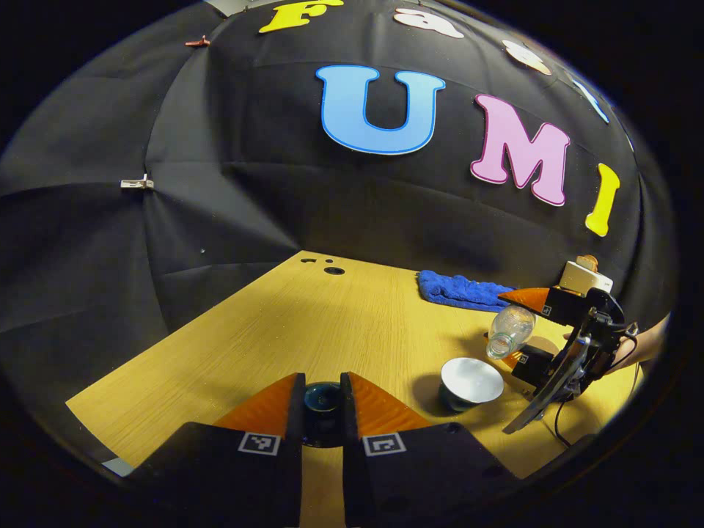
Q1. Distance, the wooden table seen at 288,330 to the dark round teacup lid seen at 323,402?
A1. about 22.8 centimeters

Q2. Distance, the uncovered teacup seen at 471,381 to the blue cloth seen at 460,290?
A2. about 37.6 centimeters

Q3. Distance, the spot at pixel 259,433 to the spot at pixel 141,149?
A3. about 75.1 centimeters

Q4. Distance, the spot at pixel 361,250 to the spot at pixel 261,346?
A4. about 47.5 centimeters

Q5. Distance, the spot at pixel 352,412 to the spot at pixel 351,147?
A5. about 60.5 centimeters

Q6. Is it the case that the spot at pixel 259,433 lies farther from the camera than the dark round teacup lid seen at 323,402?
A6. no

